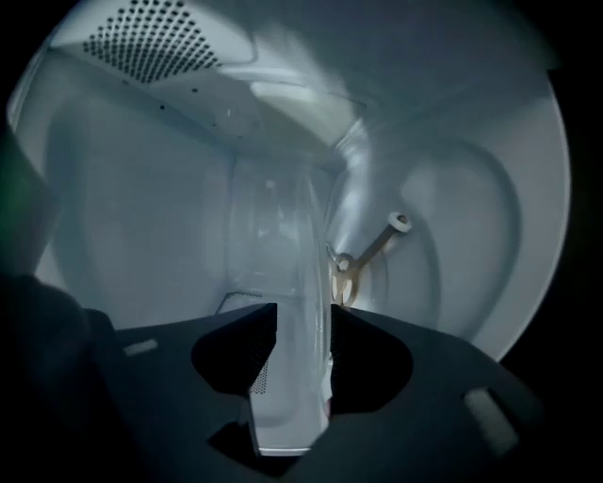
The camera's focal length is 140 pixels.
[INFO] camera-to-point (223, 297) distance (metres): 0.281
